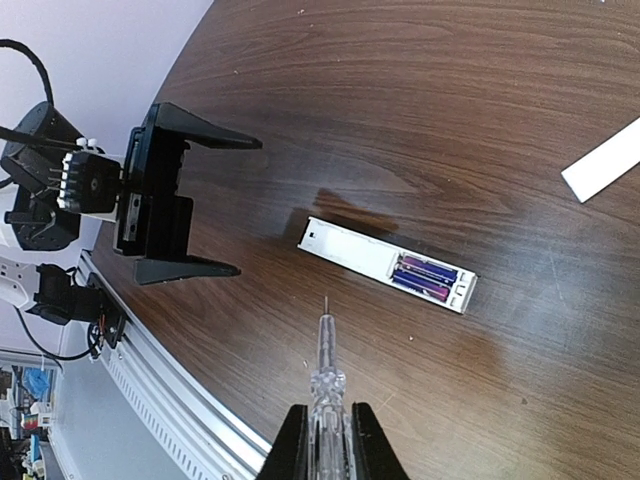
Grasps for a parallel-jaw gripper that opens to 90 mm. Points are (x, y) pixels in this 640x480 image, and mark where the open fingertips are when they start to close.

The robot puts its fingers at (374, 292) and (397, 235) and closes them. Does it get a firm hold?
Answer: Yes

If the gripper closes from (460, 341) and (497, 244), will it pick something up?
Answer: No

